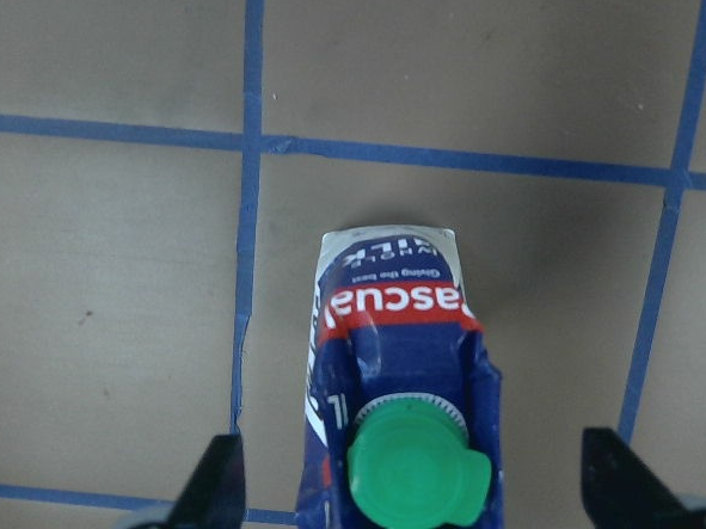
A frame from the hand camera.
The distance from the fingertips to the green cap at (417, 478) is 25 millimeters.
